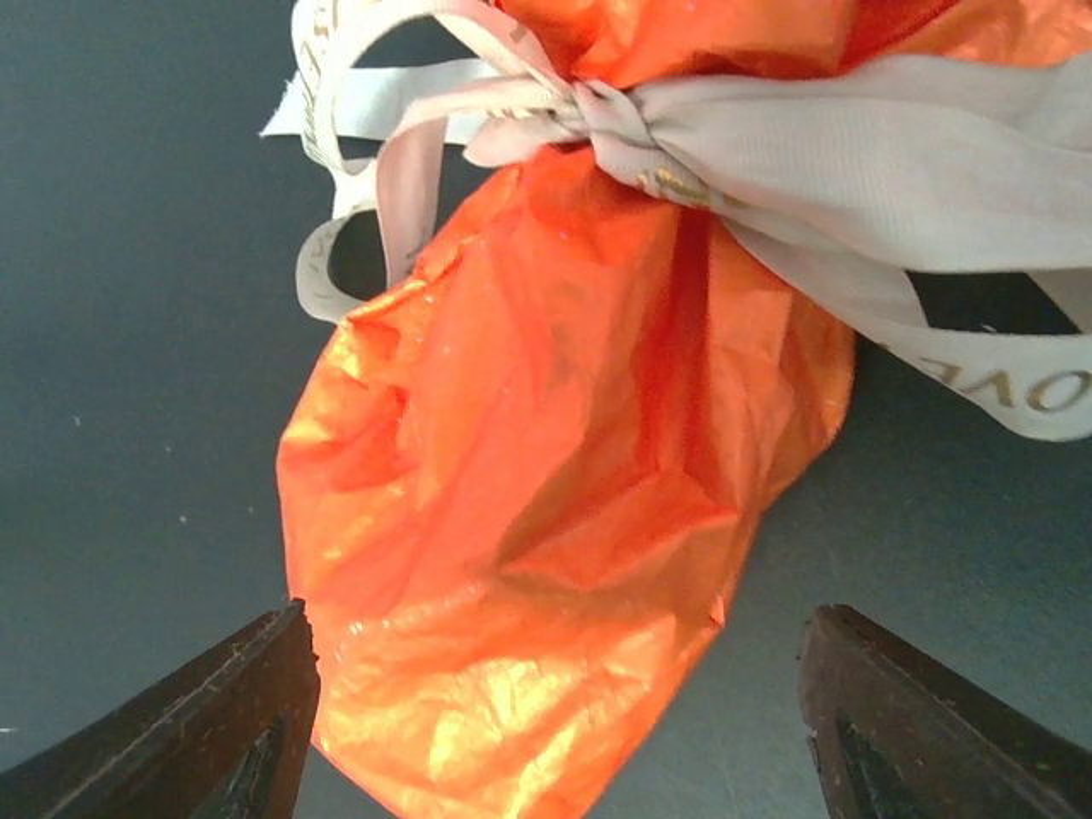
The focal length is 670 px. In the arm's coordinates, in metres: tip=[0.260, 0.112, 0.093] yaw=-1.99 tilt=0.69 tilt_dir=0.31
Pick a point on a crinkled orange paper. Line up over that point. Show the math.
Crinkled orange paper: at (540, 444)
Where the gripper would land: (593, 625)
Gap right in the image ≈ -0.007 m
Gap up in the image ≈ 0.029 m
Image right, in the arm's axes = (cos(yaw), sin(yaw)) = (cos(-1.99), sin(-1.99)) = (-0.407, -0.913)
Image up, in the arm's axes = (-sin(yaw), cos(yaw)) = (0.913, -0.407)
Move = gap right × image right + gap up × image up = -0.007 × (-0.407, -0.913) + 0.029 × (0.913, -0.407) = (0.029, -0.005) m
Target = tip + move = (0.260, 0.112) + (0.029, -0.005) = (0.289, 0.107) m
Length of the move = √(0.029² + (-0.005)²) = 0.029 m
Lined up before the move (within 0.02 m)? 0.029 ≥ 0.02, so no
